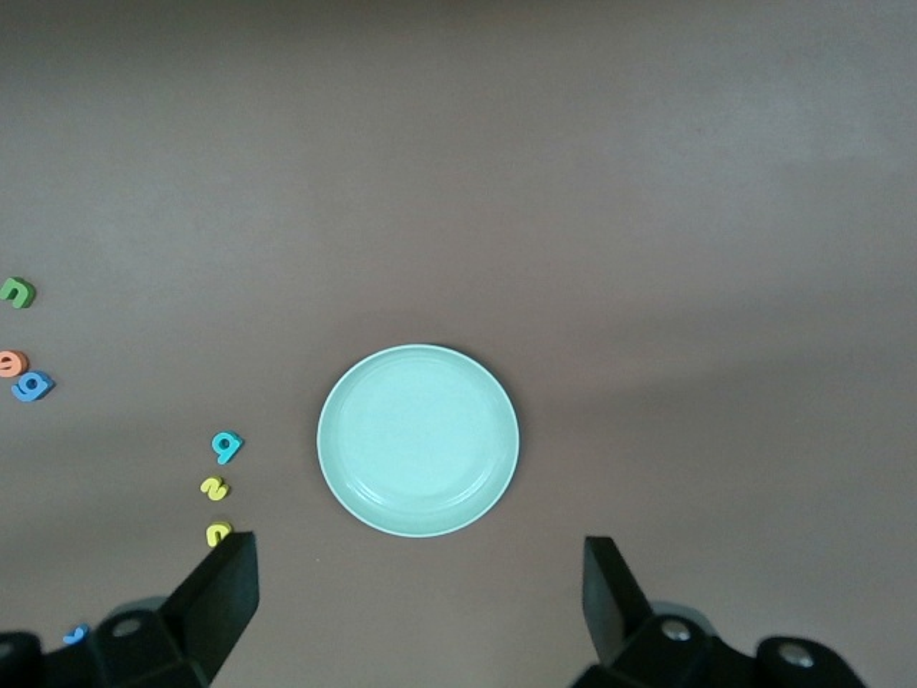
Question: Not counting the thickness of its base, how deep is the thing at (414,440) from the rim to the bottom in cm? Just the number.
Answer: 1.9

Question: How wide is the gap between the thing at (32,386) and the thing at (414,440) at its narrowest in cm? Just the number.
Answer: 27.3

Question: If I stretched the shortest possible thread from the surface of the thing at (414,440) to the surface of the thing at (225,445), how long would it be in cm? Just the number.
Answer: 8.3

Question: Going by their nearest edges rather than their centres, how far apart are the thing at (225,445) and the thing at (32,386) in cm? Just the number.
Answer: 16.7

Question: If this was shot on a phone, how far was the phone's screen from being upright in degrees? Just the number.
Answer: 81

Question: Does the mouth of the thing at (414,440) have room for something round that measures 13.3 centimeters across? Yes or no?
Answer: Yes.

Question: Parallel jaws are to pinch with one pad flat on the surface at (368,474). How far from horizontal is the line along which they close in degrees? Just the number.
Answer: 83

